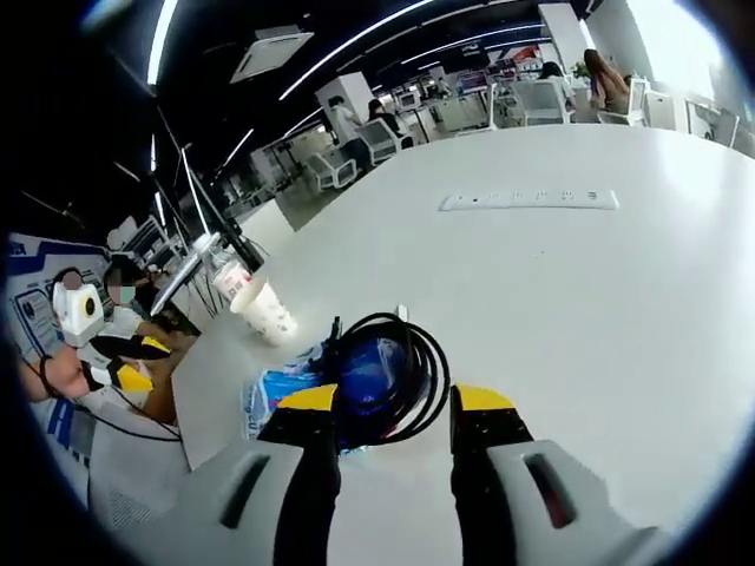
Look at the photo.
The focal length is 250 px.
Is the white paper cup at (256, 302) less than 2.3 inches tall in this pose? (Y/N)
N
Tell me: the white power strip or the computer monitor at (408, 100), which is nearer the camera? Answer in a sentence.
The white power strip is closer.
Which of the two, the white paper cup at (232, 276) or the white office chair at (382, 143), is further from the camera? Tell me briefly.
The white office chair.
